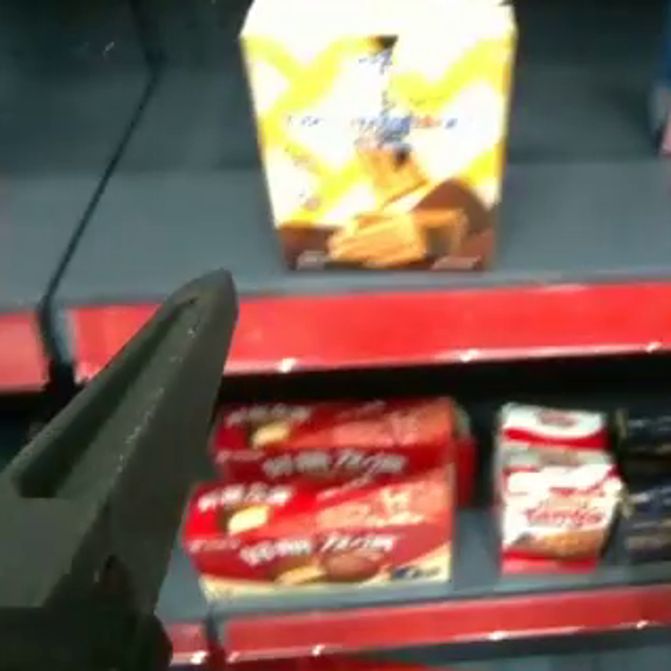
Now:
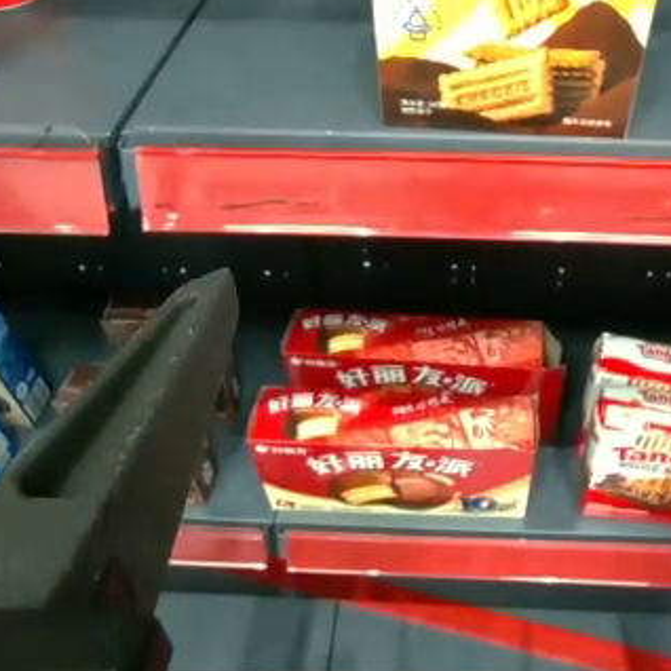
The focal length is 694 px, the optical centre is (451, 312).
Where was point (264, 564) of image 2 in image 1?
[205, 652]
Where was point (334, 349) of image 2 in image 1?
[260, 441]
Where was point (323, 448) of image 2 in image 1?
[254, 537]
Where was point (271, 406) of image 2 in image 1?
[202, 504]
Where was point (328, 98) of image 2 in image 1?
[236, 251]
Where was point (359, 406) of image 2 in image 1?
[286, 494]
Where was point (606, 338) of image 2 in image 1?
[508, 409]
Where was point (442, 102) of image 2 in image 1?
[335, 253]
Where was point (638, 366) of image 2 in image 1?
[537, 433]
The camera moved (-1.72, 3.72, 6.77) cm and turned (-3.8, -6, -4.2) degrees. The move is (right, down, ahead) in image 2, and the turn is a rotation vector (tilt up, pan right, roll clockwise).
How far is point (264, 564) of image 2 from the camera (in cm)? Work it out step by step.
Match in image 1: (205, 652)
Lens distortion: small
With the camera's turn undone = (205, 652) rotated by (3.8, 6, 4.2) degrees = (269, 572)
Shift in y = 572 − 564 = 8 px, too small to triangulate
Depth ≈ 71.8 cm
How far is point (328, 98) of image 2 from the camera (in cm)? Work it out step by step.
Match in image 1: (236, 251)
Lens distortion: small
With the camera's turn undone = (236, 251) rotated by (3.8, 6, 4.2) degrees = (318, 194)
Shift in y = 194 − 98 = 96 px
Pixels from centre = 194 − 312 = -118 px
Depth = (focal length × move down − pixels from centre × move ahead) ÷ shift = (694 × 3.72 − (-118) × 6.77) ÷ 96 = (2581.68 − (-798.86)) ÷ 96 = 3380.54 ÷ 96 = 35.2 cm
